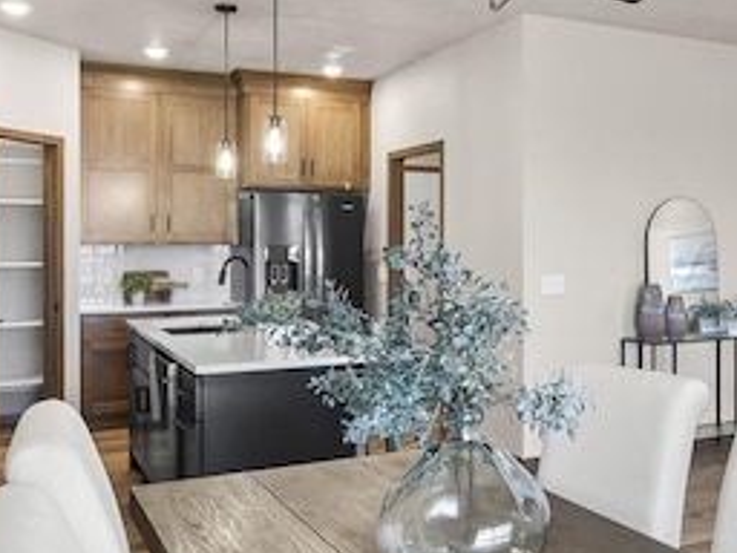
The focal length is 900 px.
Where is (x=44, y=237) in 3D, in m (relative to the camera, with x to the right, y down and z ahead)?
(-1.92, -0.23, 5.72)

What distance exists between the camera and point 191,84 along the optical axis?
271 inches

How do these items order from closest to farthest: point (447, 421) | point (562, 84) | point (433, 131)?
point (447, 421) < point (562, 84) < point (433, 131)

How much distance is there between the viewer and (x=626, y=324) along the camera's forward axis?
5.34m

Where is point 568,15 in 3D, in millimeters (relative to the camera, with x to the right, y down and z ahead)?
(1144, -1473, 5026)

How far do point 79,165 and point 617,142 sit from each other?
143 inches

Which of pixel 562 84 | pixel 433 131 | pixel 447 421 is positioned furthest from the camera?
pixel 433 131

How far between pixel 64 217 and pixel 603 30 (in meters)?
3.49

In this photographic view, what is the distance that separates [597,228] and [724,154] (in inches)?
46.4

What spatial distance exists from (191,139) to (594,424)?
525cm

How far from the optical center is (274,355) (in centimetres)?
401

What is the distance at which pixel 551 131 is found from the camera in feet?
16.6

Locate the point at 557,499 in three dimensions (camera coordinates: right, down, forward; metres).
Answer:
(0.43, 0.50, 1.98)

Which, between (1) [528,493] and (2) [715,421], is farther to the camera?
(2) [715,421]

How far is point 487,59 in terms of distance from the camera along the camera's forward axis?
17.5 feet

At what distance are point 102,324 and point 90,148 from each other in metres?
1.24

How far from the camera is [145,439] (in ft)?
16.5

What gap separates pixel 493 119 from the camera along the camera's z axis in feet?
17.3

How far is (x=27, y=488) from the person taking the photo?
1.36 metres

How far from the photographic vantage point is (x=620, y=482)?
6.67ft

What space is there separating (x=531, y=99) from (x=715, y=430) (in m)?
2.58

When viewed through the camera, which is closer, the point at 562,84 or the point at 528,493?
the point at 528,493
